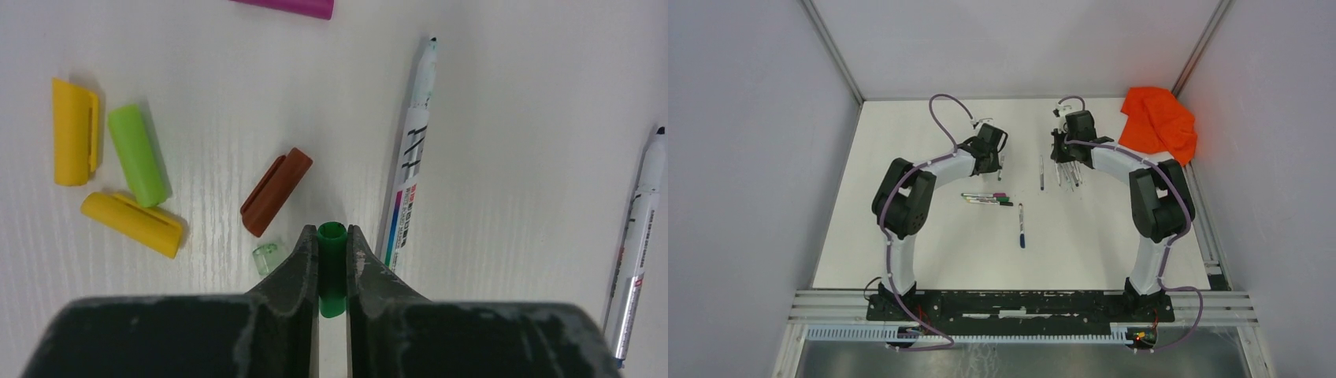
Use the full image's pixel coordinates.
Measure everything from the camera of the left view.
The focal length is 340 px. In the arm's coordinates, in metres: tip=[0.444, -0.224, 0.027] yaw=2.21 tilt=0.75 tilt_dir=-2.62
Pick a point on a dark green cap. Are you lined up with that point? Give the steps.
Dark green cap: pixel (332, 276)
Where the gripper would land if lowered straight down: (332, 225)
Offset right in the image ≈ -0.004 m
Offset up in the image ≈ -0.008 m
Image right, in the arm's axes = (cos(yaw), sin(yaw)) = (cos(2.21), sin(2.21)) = (-0.597, 0.803)
Image up, in the arm's axes = (-sin(yaw), cos(yaw)) = (-0.803, -0.597)
Move = offset right · image right + offset up · image up = -0.004 · (-0.597, 0.803) + (-0.008) · (-0.803, -0.597) = (0.009, 0.002) m
Goal = tip + move = (0.444, -0.224) + (0.009, 0.002) = (0.453, -0.222) m
Length of the move = √(0.009² + 0.002²) = 0.009 m
Lined up (within 0.02 m)? 0.009 < 0.02, so yes
